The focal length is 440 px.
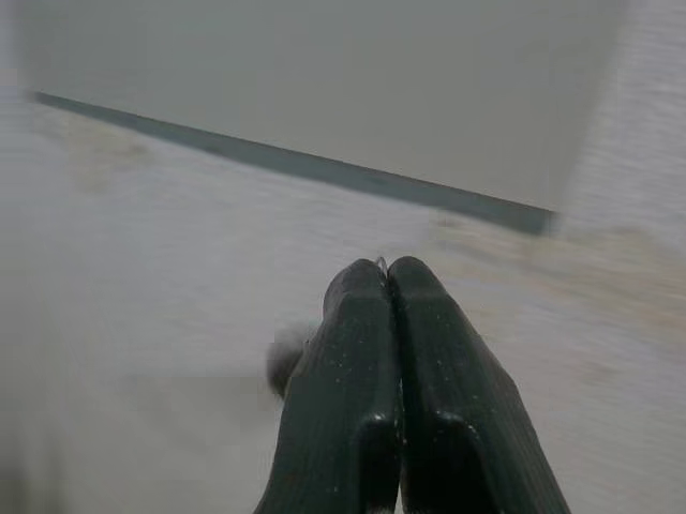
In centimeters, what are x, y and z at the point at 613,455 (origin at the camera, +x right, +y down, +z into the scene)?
(10.4, 7.8, 16.5)

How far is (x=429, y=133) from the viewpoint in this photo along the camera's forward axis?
0.491ft

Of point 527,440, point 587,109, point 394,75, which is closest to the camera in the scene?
point 527,440

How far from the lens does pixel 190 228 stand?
0.230 m

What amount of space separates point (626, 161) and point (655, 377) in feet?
0.251

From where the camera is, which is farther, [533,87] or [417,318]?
[533,87]

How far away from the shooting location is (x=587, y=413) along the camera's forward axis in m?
0.164

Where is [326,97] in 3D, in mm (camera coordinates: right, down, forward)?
(-7, -58, 163)

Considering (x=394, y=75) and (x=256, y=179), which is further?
(x=256, y=179)

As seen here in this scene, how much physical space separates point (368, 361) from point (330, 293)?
1.22 inches

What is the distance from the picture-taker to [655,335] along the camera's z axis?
143mm

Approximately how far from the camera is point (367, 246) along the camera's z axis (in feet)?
0.597

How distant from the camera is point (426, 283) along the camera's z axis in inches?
3.24

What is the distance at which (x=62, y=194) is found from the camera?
276 millimetres

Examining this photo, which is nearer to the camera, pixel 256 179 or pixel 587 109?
pixel 587 109

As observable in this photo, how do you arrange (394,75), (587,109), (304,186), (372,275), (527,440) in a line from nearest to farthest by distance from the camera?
(527,440), (372,275), (587,109), (394,75), (304,186)

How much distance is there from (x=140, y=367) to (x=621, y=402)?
0.290 meters

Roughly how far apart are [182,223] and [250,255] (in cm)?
4.6

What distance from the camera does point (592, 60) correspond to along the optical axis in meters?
0.122

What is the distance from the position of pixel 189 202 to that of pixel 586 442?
20.9 cm

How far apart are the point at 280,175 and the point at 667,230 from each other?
0.463 ft

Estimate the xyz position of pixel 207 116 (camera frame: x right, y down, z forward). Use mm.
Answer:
(-61, -61, 194)

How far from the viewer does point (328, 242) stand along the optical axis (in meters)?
0.191
